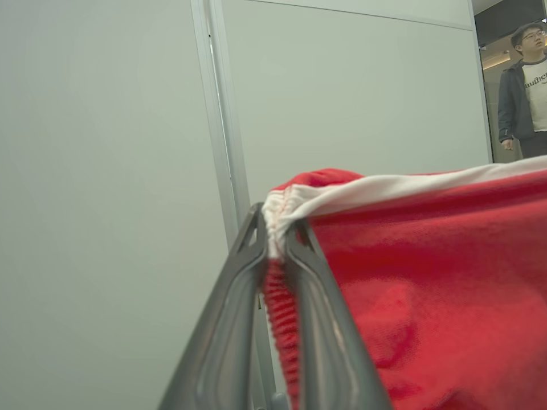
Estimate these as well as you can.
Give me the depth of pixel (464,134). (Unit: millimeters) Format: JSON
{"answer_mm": 976}

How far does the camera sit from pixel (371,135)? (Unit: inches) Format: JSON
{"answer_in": 32.2}

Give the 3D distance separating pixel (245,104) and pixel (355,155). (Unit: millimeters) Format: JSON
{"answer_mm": 346}

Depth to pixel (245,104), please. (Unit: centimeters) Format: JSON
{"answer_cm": 66.7}

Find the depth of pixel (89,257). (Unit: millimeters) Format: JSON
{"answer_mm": 531}

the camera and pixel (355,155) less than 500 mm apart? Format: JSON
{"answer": false}

